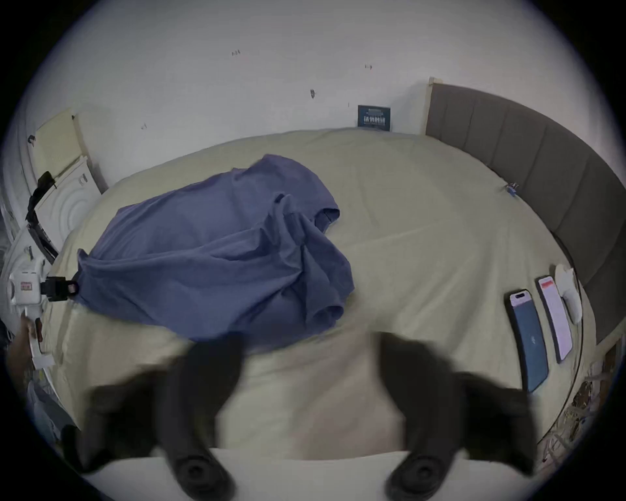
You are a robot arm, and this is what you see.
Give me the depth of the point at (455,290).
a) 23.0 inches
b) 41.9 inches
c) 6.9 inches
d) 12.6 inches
c)
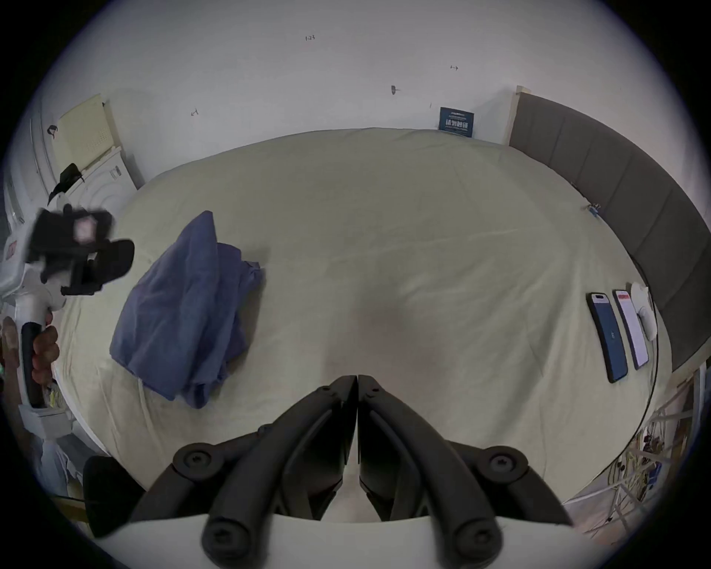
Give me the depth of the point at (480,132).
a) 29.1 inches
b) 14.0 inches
a)
